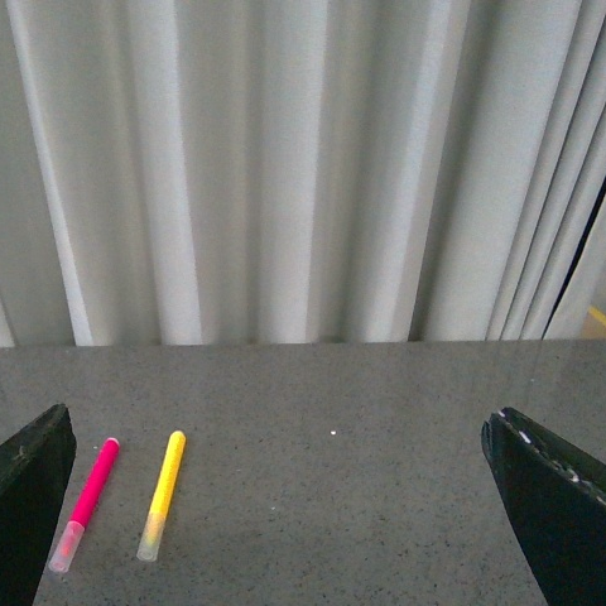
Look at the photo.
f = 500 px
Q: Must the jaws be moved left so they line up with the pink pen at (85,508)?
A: Yep.
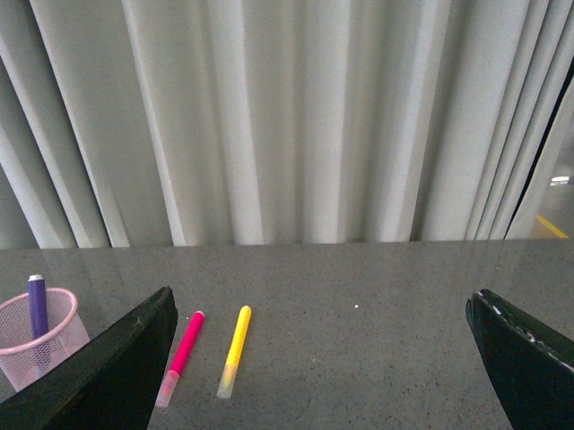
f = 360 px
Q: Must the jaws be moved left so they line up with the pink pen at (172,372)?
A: Yep.
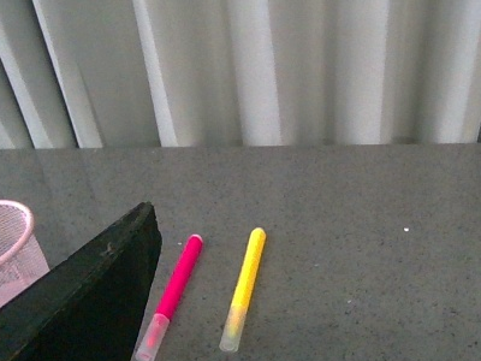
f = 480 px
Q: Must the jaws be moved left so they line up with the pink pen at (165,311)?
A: Yep.
